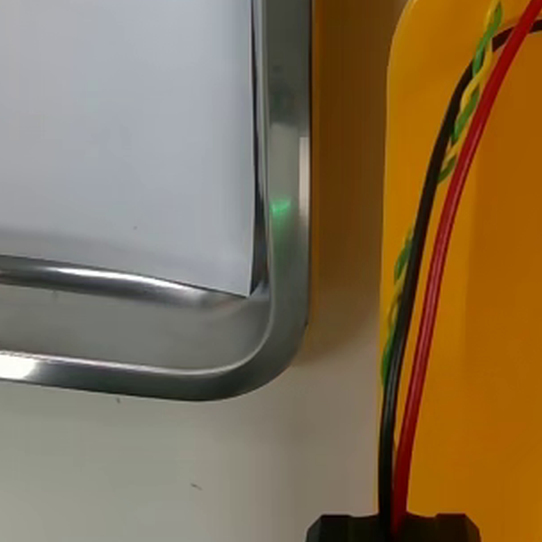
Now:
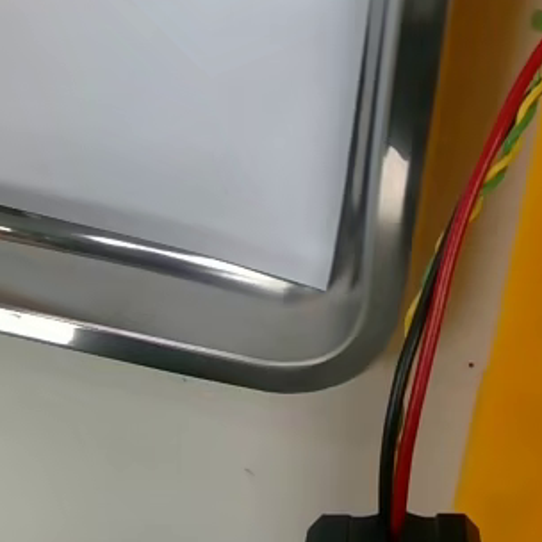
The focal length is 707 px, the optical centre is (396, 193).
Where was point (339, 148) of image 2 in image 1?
[239, 150]
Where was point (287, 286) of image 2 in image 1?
[206, 294]
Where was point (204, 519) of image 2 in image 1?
[159, 538]
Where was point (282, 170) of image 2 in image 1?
[186, 176]
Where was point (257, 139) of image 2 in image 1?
[156, 148]
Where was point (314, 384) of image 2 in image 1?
[234, 390]
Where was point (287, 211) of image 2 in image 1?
[197, 218]
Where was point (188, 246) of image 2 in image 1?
[103, 263]
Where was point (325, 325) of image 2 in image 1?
[242, 330]
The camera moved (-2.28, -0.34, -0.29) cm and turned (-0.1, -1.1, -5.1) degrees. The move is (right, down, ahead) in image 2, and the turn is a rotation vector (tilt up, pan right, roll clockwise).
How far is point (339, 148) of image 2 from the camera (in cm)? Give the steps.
In image 1: (239, 150)
Lens distortion: small
Without the rotation = (239, 150) rotated by (0.1, 1.1, 5.1) degrees = (258, 136)
Parallax in x = 258 - 339 = -81 px
Pixels from centre = 258 - 396 = -138 px
Depth = (focal length × move right - pixels from centre × move ahead) / parallax = (707 × (-2.28) - (-138) × (-0.29)) / (-81) = (-1611.96 - 40.02) / (-81) = -1651.98 / (-81) = 20.4 cm
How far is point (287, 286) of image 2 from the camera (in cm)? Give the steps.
In image 1: (206, 294)
Lens distortion: small
Without the rotation = (206, 294) rotated by (0.1, 1.1, 5.1) degrees = (212, 276)
Parallax in x = 212 - 287 = -75 px
Pixels from centre = 212 - 396 = -184 px
Depth = (focal length × move right - pixels from centre × move ahead) / parallax = (707 × (-2.28) - (-184) × (-0.29)) / (-75) = (-1611.96 - 53.36) / (-75) = -1665.32 / (-75) = 22.2 cm
